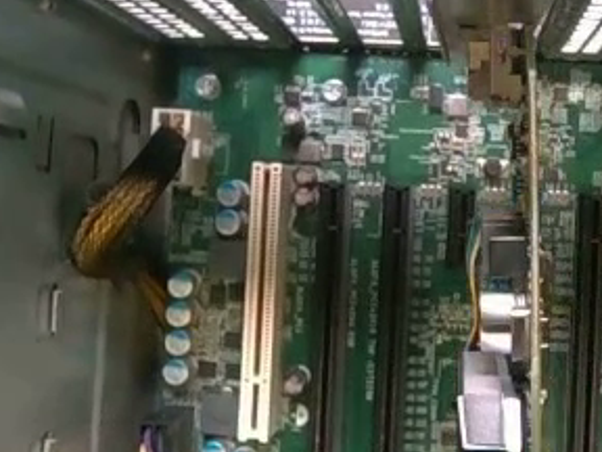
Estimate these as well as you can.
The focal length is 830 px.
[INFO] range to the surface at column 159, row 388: 27.8 cm
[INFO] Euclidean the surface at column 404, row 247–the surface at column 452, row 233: 1.6 cm
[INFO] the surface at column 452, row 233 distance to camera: 25.3 cm
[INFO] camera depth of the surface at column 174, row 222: 27.8 cm
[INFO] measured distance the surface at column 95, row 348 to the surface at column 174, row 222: 4.9 cm
